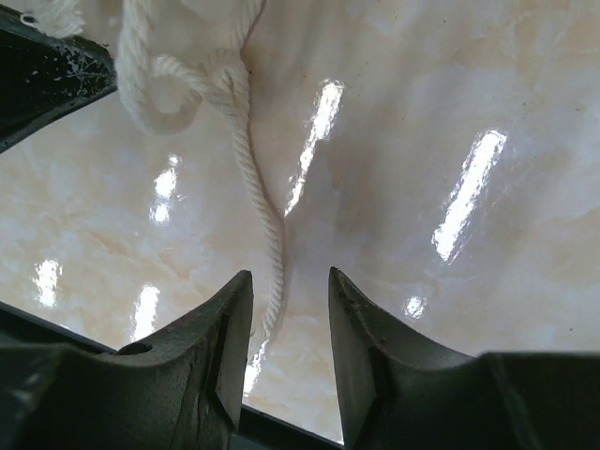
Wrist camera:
From the viewpoint of this photo, point <282, 231> is 16.6cm away.
Comparing how far point <238, 169> and point <461, 52> are from the camera, the farther is point <238, 169>.
The estimated depth of point <209, 202> from the camera is 16.9cm.
Comparing how far point <102, 85> and point <320, 120> are from the camera, the farther is point <320, 120>.
